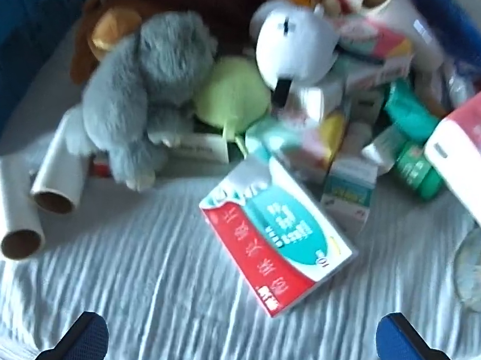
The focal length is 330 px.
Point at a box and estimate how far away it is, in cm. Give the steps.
Pixel: (280, 239)
Edge pixels: (234, 261), (311, 199)
Span in the image = √((311 - 234)² + (261 - 199)²) = 99 px
Real span ≈ 6.7 cm
Depth = focal length × real span / span in the image = 330 × 6.7 / 99 = 22.3 cm
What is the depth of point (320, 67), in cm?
19.3
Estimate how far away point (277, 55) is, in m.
0.184
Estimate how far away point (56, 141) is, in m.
0.259
